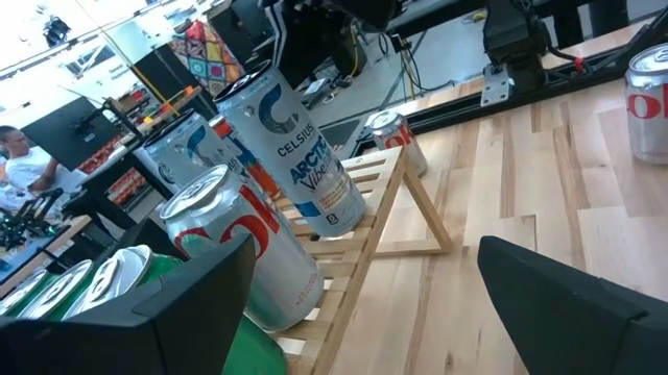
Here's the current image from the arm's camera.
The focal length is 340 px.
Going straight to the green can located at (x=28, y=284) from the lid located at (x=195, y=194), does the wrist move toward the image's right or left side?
left
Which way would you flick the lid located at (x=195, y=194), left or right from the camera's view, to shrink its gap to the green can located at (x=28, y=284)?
left
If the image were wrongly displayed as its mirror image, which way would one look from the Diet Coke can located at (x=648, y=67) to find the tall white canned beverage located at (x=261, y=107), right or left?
right
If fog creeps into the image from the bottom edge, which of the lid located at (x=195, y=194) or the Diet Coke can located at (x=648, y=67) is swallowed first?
the lid
